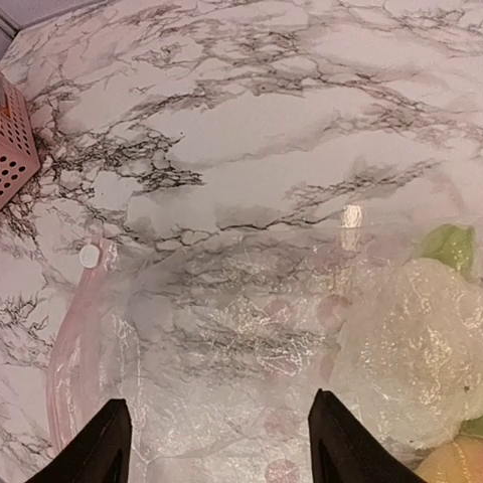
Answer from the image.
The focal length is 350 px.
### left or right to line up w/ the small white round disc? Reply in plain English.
I'm going with left.

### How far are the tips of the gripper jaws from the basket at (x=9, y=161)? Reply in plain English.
Looks like 371 mm.

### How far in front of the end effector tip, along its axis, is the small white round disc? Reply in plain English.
134 mm along the approach axis.

